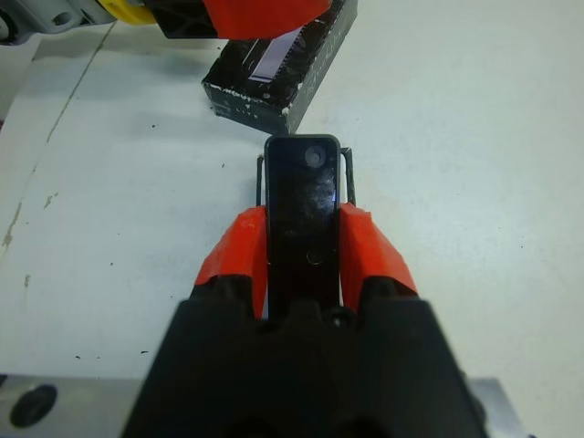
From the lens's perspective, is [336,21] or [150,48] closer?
[336,21]

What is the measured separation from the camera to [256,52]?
0.152m

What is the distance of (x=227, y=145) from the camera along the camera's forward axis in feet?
0.544

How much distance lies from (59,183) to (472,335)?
0.245m

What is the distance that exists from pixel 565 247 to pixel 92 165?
0.270 metres

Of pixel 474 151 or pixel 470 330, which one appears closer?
pixel 470 330

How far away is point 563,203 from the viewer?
142 mm

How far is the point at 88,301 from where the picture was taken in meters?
0.144

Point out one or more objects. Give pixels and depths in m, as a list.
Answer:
- box (283, 80): 0.146 m

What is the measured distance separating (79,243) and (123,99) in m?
0.099

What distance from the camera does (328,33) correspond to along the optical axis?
0.503 feet

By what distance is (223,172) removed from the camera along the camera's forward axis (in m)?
0.161

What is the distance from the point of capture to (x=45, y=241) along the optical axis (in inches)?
6.10

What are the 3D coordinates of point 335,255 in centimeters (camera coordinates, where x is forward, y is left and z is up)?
(11.5, -1.5, -0.8)

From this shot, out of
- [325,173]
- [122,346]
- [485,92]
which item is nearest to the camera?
[325,173]

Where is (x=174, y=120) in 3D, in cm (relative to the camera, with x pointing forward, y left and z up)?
(17.3, 8.0, 7.4)

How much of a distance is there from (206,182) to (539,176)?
7.34 inches

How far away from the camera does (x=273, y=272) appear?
4.57 inches
